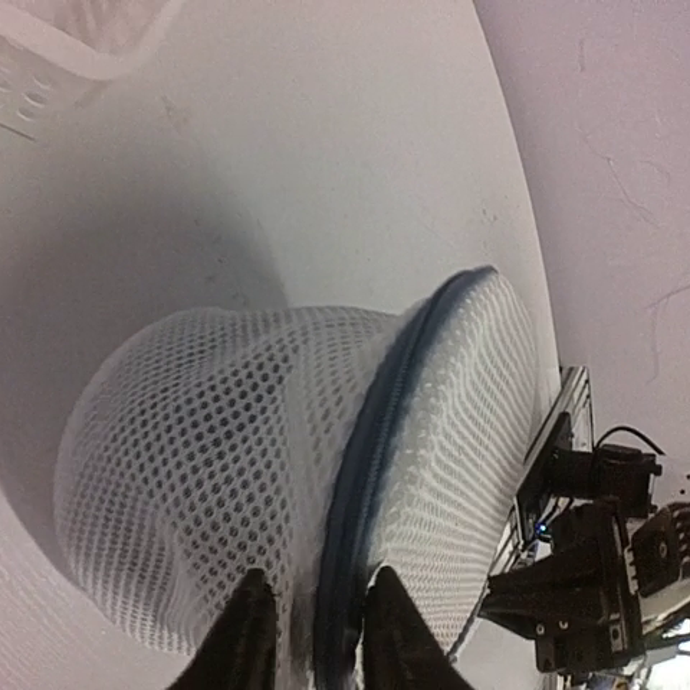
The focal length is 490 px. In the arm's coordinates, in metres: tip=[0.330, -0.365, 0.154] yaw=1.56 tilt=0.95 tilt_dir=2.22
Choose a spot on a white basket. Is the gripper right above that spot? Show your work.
White basket: pixel (72, 53)
Where the gripper would land: (237, 556)
Gap right in the picture ≈ -0.042 m
Gap up in the picture ≈ 0.133 m
Picture right, in the arm's axes = (cos(yaw), sin(yaw)) = (cos(1.56), sin(1.56)) = (0.011, 1.000)
Picture up, in the arm's axes = (-sin(yaw), cos(yaw)) = (-1.000, 0.011)
Move = gap right · picture right + gap up · picture up = -0.042 · (0.011, 1.000) + 0.133 · (-1.000, 0.011) = (-0.133, -0.041) m
New position = tip + move = (0.330, -0.365) + (-0.133, -0.041) = (0.197, -0.406) m
Distance to move = √((-0.133)² + (-0.041)²) = 0.139 m
Lined up (within 0.02 m)? 0.139 ≥ 0.02, so no
